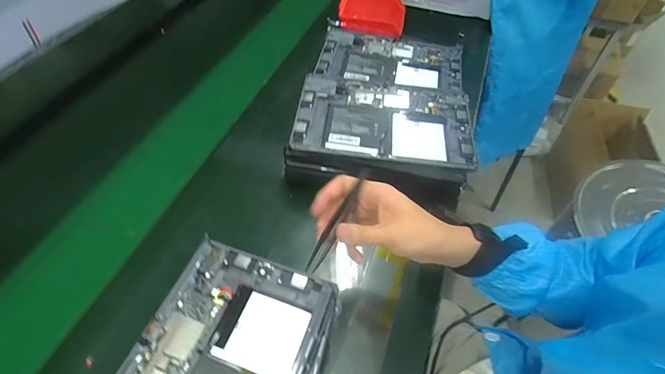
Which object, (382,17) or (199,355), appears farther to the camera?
(382,17)

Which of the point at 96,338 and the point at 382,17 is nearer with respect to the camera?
the point at 96,338

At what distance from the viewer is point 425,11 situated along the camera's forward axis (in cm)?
97.7

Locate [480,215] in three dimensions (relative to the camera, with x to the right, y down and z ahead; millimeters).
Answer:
(604, 116, 1537)

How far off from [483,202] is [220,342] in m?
1.334

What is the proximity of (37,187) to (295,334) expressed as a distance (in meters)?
0.537

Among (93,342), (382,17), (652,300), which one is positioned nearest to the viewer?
(652,300)

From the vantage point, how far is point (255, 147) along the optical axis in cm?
59.5

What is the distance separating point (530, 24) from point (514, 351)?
0.777 m

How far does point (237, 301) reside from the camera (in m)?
0.418

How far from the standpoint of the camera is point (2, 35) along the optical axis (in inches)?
23.05

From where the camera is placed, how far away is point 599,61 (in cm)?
174.0

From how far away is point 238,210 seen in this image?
56.1 cm

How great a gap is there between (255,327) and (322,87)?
369mm

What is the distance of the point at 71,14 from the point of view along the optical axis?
0.654 meters

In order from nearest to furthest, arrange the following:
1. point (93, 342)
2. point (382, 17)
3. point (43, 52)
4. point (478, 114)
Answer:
point (93, 342) < point (43, 52) < point (382, 17) < point (478, 114)

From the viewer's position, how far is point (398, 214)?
1.179 feet

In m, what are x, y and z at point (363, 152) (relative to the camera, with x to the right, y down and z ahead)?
(0.042, -0.047, 0.510)

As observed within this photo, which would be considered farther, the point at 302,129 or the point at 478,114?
the point at 478,114

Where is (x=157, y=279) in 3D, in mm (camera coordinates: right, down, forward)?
(-222, 117, 478)

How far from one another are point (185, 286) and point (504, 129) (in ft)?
3.303

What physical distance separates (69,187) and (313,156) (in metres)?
0.459

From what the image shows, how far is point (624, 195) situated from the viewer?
0.951 m
